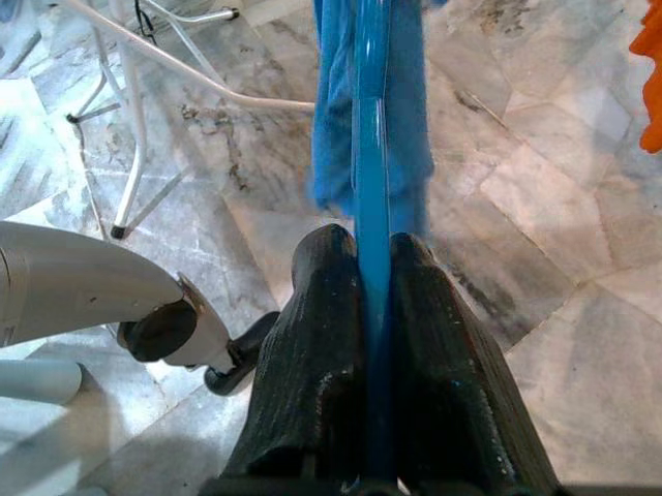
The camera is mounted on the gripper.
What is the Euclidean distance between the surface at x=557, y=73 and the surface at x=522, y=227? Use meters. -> Best guess: 0.375 meters.
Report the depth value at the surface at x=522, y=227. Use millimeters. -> Estimated at 744 millimeters.
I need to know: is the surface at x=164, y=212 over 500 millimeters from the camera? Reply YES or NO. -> YES.
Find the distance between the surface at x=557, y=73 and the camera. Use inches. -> The camera is 34.2 inches from the surface at x=557, y=73.
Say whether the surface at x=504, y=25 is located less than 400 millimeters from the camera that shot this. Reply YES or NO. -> NO.
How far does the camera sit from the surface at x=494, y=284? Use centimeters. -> Roughly 70.9 centimeters from the viewpoint.
